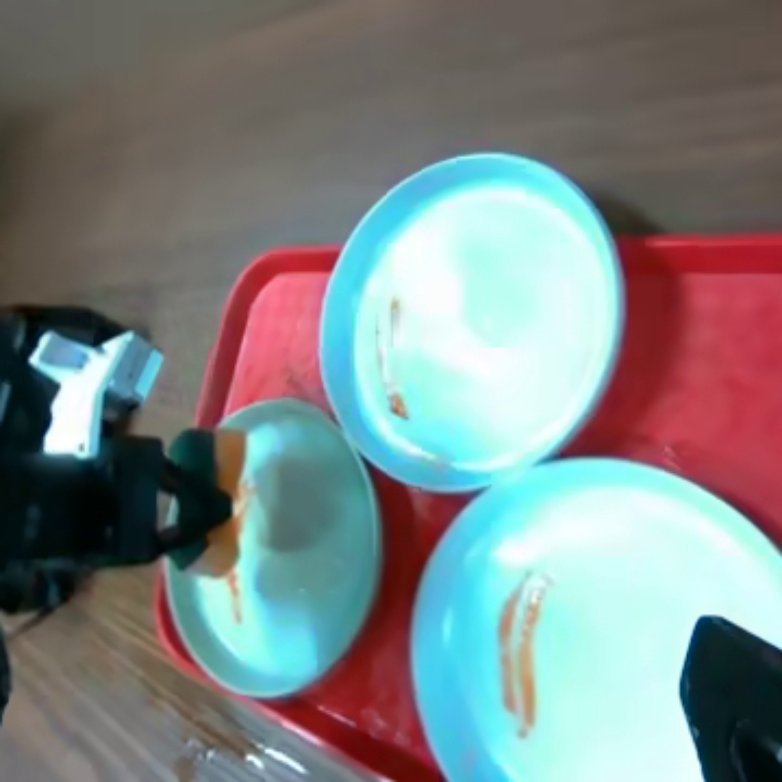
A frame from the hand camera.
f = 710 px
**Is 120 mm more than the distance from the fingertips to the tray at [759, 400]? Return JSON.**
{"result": false}

